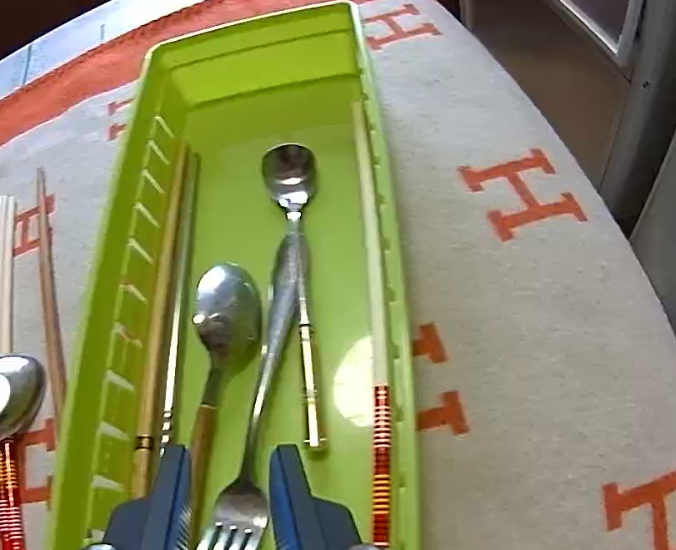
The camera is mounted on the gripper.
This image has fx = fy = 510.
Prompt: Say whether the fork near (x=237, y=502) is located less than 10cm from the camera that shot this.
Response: no

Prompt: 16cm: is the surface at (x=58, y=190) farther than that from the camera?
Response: yes

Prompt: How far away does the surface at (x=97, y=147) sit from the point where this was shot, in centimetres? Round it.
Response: approx. 29cm

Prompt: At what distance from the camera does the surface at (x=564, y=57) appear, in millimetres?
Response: approx. 748mm

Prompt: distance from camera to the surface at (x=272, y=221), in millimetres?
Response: approx. 235mm

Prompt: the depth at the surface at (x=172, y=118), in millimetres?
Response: approx. 265mm

